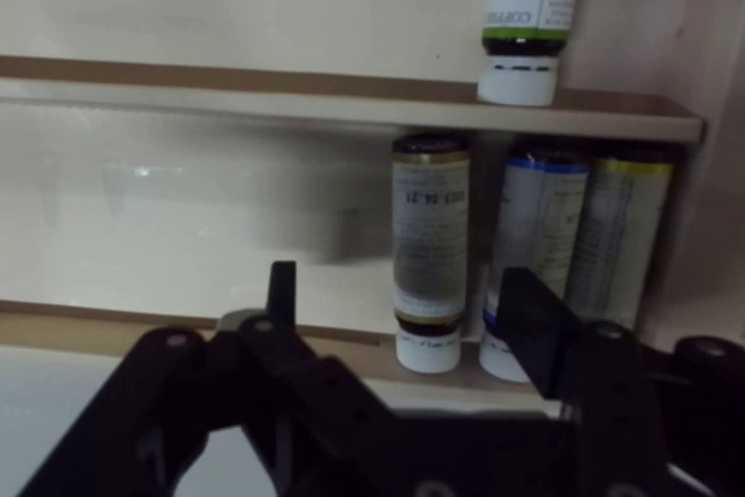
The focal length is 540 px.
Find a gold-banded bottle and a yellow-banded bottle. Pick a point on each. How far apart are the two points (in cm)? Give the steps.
Gold-banded bottle: at (430, 238), depth: about 17.1 cm
Yellow-banded bottle: at (626, 231), depth: about 16.4 cm
Difference in the image plane: about 5.7 cm
Depth difference = 17.1 - 16.4 = 0.7 cm
Total distance = sqrt(difference in the image plane^2 + depth difference^2) = sqrt(5.7^2 + 0.7^2) = 5.7 cm
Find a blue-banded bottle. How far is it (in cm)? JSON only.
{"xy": [539, 211], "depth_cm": 16.5}
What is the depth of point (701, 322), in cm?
17.1
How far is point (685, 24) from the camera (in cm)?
16.2
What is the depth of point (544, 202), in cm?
16.4
